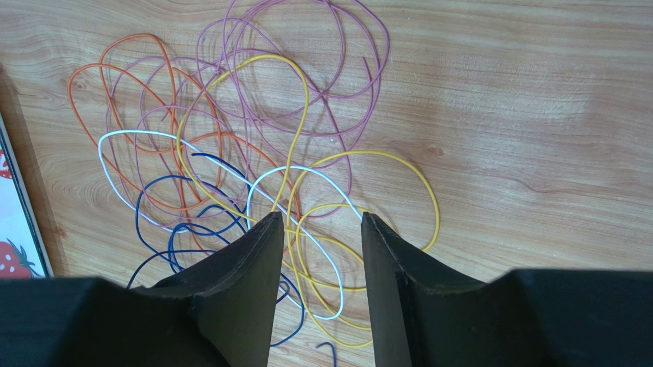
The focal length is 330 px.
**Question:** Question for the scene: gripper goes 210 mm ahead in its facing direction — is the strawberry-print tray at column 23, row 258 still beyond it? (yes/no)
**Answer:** No.

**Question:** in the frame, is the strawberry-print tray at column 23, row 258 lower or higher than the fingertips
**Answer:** In the frame, the strawberry-print tray at column 23, row 258 appears lower than the fingertips.

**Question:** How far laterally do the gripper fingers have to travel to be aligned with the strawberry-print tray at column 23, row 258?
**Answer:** 13.2 in left, approximately.

